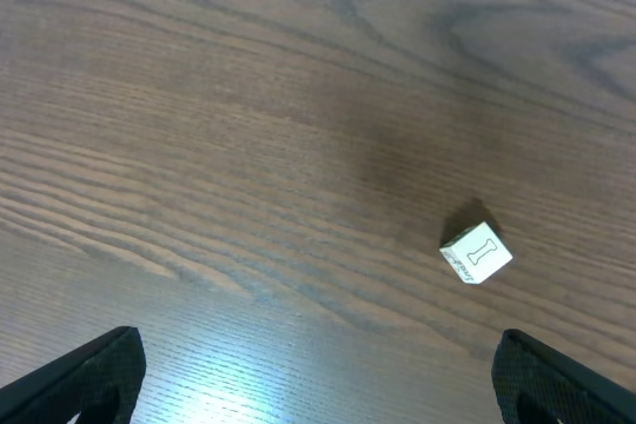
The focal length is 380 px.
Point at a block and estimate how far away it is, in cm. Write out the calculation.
Position in the image: (475, 252)
Edges: (461, 234), (491, 273)
Span in pixels = √((491 − 461)² + (273 − 234)²) = 49 px
Real span ≈ 3.2 cm
Depth = focal length × real span ÷ span in pixels = 380 × 3.2 ÷ 49 = 24.8 cm
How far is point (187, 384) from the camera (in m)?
0.28
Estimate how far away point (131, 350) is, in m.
0.09
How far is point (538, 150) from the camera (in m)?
0.29
